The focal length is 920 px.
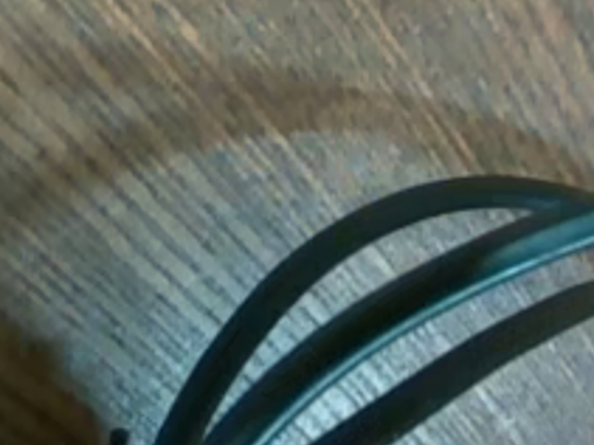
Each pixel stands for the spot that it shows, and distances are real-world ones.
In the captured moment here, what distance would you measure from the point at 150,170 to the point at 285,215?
1.6cm

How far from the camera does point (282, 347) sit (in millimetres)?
102

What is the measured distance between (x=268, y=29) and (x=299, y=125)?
0.011 m

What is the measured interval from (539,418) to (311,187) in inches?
2.01

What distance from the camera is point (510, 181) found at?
0.355 ft

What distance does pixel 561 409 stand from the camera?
12.9 cm

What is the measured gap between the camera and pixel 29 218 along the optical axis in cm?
8.3

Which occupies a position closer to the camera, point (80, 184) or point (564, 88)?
point (80, 184)

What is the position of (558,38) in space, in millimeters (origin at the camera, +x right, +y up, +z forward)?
(28, 20, 107)

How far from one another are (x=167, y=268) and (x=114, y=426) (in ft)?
0.061

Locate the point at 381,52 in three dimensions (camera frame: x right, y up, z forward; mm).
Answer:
(8, 17, 96)

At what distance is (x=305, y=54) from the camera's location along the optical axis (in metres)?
0.092

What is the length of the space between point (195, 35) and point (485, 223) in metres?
0.044

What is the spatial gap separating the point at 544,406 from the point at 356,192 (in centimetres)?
4.6

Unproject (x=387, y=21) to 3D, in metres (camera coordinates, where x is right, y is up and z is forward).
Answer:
(0.008, 0.020, 0.095)

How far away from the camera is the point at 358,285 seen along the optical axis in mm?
105

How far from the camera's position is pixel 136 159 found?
8.7 centimetres

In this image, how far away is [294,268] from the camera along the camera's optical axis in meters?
0.099

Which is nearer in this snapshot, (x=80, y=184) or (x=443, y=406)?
(x=80, y=184)

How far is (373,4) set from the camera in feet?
0.308
